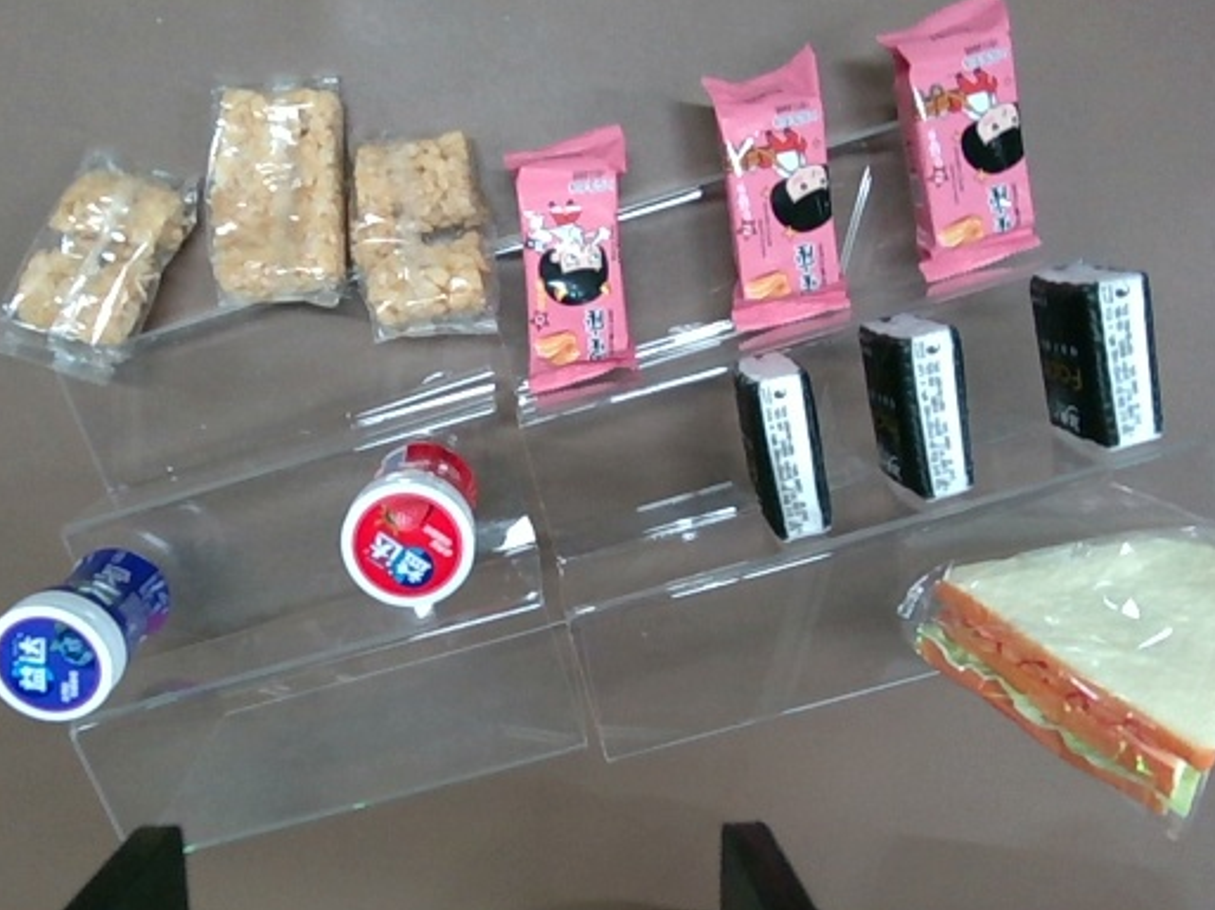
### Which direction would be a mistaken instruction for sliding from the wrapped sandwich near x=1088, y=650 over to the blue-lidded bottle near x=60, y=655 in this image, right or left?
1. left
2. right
2

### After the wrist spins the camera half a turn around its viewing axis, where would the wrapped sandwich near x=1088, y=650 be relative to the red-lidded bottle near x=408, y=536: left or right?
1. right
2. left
2

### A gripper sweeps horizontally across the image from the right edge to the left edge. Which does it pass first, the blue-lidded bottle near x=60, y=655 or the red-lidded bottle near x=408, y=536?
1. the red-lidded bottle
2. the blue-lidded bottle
1

